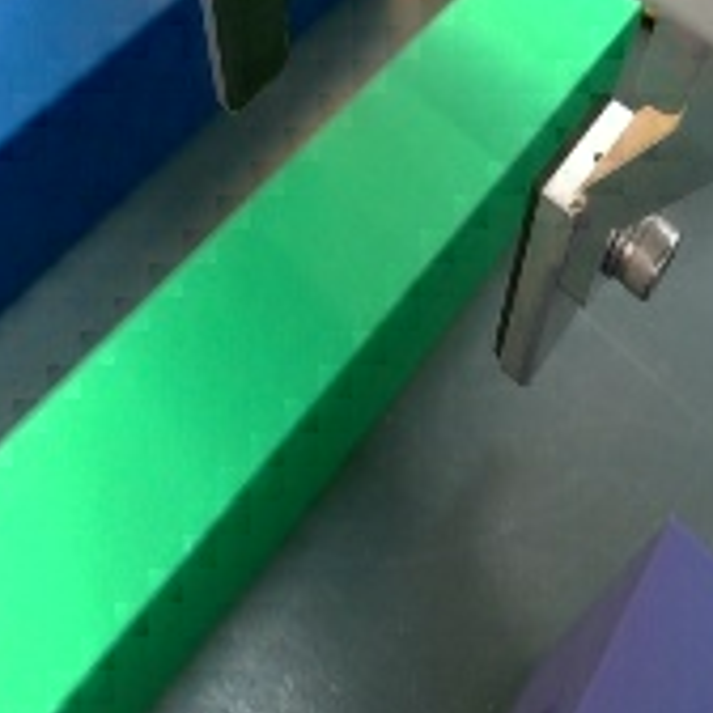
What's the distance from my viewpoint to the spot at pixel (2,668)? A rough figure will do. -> 11 cm
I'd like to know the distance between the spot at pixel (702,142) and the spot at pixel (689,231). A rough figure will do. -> 11 cm
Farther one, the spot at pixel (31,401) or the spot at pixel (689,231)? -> the spot at pixel (689,231)
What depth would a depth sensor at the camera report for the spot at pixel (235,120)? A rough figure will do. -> 20 cm
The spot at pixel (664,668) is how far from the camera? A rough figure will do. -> 8 cm
